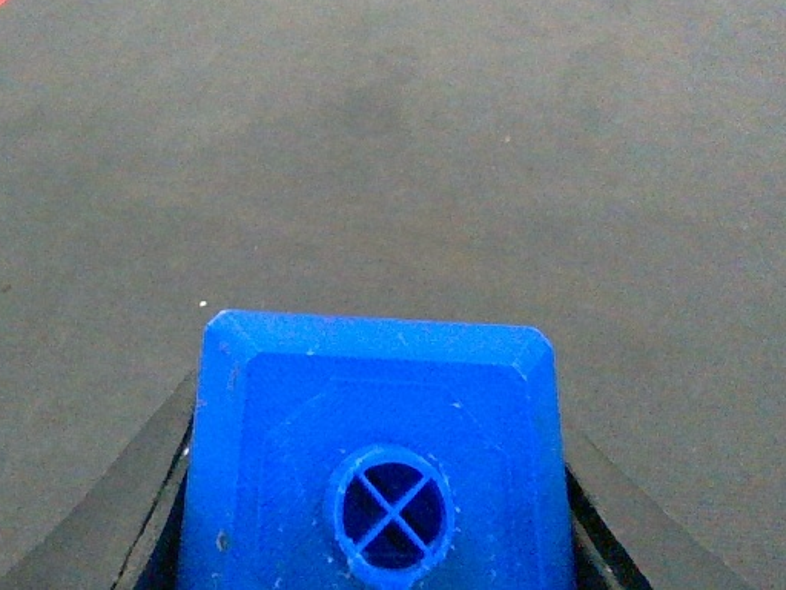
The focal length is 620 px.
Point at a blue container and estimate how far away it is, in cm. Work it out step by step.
Position in the image: (372, 452)
Endpoints: (192, 450), (561, 450)
Span in pixels = 561 - 192 = 369 px
Actual span ≈ 4.3 cm
Distance from the camera = focal length × actual span / span in pixels = 620 × 4.3 / 369 = 7.2 cm
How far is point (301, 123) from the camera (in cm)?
58.1
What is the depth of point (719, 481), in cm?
30.1
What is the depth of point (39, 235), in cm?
48.2
